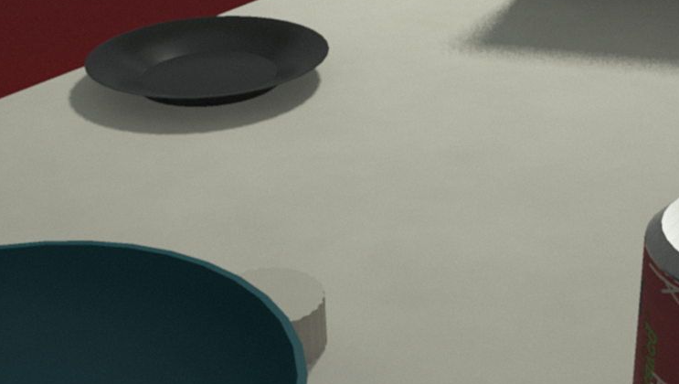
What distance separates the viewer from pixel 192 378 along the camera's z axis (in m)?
0.429

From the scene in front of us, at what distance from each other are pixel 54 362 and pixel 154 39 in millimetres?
404

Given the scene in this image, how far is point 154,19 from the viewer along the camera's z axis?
2.899 meters

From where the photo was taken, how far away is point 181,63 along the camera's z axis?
0.796 m

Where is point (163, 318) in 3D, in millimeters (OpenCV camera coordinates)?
(-63, 45, 439)

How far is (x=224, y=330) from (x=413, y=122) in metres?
0.305

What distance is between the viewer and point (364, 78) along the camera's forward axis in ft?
2.528

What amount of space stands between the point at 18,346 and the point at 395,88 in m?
0.362

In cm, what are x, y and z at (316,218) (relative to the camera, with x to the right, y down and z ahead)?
(-1.1, 1.3, 59.9)

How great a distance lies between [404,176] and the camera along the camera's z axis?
63.8 cm

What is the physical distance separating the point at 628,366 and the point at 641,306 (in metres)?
0.158

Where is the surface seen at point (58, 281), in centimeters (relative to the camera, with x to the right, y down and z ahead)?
(-10.3, 3.3, 44.7)

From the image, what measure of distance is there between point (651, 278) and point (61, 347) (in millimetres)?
227

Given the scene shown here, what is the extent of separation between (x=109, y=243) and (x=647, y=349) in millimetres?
203

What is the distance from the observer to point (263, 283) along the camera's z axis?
1.636ft

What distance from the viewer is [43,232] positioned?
596 millimetres

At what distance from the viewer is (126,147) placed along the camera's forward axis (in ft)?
2.251

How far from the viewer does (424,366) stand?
0.481 meters
